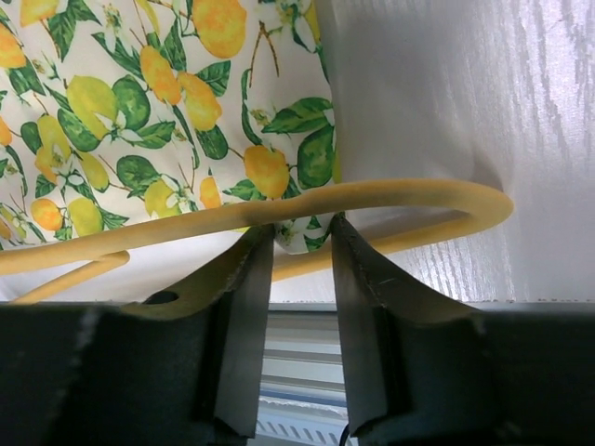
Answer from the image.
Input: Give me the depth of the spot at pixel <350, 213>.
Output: ~15.4 centimeters
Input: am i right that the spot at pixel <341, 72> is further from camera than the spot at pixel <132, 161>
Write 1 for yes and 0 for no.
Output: 0
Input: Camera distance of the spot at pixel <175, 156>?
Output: ~16.6 centimeters
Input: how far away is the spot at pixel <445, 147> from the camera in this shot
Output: ~12.2 centimeters
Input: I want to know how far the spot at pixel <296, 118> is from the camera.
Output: ~12.6 centimeters
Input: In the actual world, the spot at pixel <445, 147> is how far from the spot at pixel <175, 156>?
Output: ~11.4 centimeters
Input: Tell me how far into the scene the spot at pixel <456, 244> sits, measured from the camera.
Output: ~13.9 centimeters
